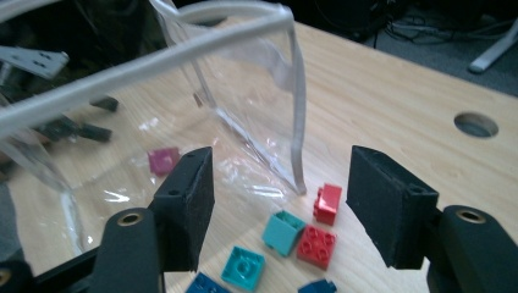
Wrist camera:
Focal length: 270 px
### Does the blue brick at (285, 227) fit in 0.02 meters of space side to side?
(A) No
(B) Yes
(A) No

### What depth does the camera see the blue brick at (285, 227) at?
(A) 0.174 meters
(B) 0.259 meters
(B) 0.259 meters

